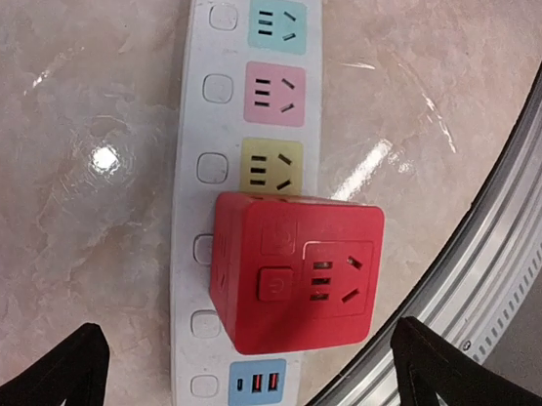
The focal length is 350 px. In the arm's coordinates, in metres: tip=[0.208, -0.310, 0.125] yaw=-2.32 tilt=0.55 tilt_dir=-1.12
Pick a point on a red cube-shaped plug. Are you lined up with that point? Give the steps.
Red cube-shaped plug: pixel (296, 266)
Spot straight below the gripper: (235, 318)
Offset right in the image ≈ 0.023 m
Offset up in the image ≈ 0.018 m
Image right, in the arm's axes = (cos(yaw), sin(yaw)) = (cos(-2.32), sin(-2.32)) = (-0.681, -0.732)
Image up, in the arm's axes = (-sin(yaw), cos(yaw)) = (0.732, -0.681)
Move = offset right × image right + offset up × image up = 0.023 × (-0.681, -0.732) + 0.018 × (0.732, -0.681) = (-0.002, -0.029) m
Target = tip + move = (0.208, -0.310) + (-0.002, -0.029) = (0.206, -0.339) m
Distance to move = √((-0.002)² + (-0.029)²) = 0.029 m
Lined up (within 0.02 m)? 0.029 ≥ 0.02, so no
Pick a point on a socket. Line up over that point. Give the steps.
Socket: pixel (274, 86)
Spot straight below the gripper: (235, 318)
Offset right in the image ≈ 0.034 m
Offset up in the image ≈ 0.101 m
Image right, in the arm's axes = (cos(yaw), sin(yaw)) = (cos(-2.32), sin(-2.32)) = (-0.681, -0.732)
Image up, in the arm's axes = (-sin(yaw), cos(yaw)) = (0.732, -0.681)
Move = offset right × image right + offset up × image up = 0.034 × (-0.681, -0.732) + 0.101 × (0.732, -0.681) = (0.051, -0.094) m
Target = tip + move = (0.208, -0.310) + (0.051, -0.094) = (0.259, -0.404) m
Distance to move = √(0.051² + (-0.094)²) = 0.107 m
Lined up already (within 0.02 m)? 0.107 ≥ 0.02, so no
